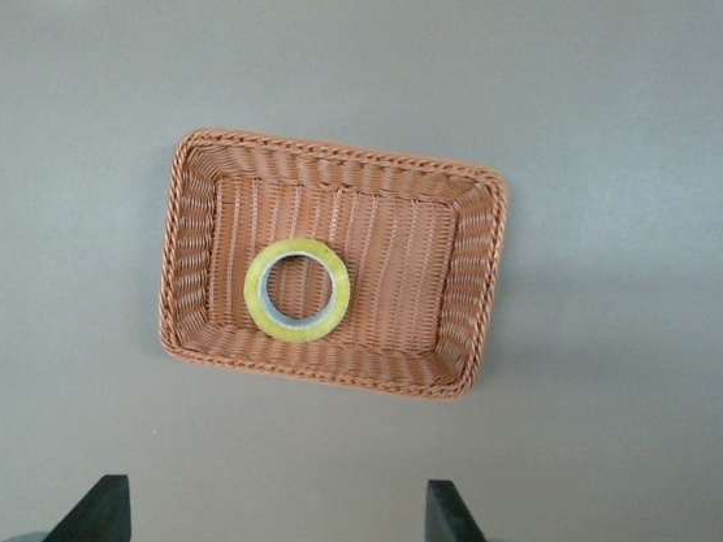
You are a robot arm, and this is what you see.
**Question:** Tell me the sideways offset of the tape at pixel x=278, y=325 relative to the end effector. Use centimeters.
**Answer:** For the tape at pixel x=278, y=325: 2.7 centimeters left.

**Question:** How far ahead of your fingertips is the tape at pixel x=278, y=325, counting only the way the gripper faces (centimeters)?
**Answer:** Around 40.7 centimeters forward.

